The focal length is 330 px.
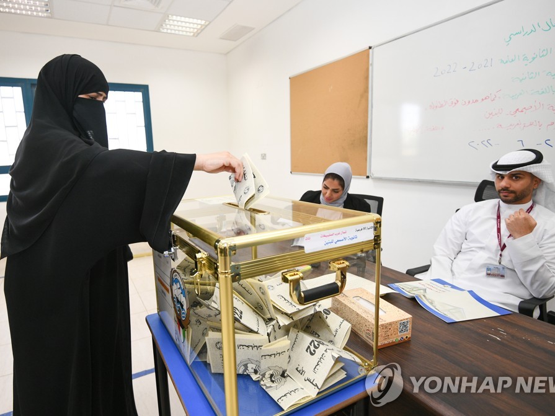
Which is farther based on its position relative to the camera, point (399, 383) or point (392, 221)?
point (392, 221)

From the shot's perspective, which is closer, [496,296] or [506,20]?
[496,296]

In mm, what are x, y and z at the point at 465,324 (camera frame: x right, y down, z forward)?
(605, 376, 1056)

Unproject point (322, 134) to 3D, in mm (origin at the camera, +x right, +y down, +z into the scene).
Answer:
(486, -786, 3504)

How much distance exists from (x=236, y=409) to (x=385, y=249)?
8.60 ft

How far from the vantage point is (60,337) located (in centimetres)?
94

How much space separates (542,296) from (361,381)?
1.33 m

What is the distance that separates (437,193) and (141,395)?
2412 mm

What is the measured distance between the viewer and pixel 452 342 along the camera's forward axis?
0.95 metres

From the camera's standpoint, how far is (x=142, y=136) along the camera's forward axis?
507 cm

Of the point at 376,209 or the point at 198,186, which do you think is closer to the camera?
the point at 376,209

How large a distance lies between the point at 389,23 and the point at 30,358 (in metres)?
3.10

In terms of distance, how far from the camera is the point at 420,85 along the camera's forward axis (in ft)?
8.22

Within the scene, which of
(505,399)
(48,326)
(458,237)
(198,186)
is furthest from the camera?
(198,186)

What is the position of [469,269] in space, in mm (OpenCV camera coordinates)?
(1077, 346, 1844)

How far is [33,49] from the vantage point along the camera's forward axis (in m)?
4.16

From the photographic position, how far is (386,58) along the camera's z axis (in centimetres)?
272

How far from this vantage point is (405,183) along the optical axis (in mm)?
2737

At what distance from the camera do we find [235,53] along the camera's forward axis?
5.12 meters

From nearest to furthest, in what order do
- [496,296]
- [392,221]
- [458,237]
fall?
[496,296] < [458,237] < [392,221]

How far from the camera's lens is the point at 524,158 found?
1641mm

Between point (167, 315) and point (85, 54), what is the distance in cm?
475

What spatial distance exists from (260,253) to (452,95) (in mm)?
2267
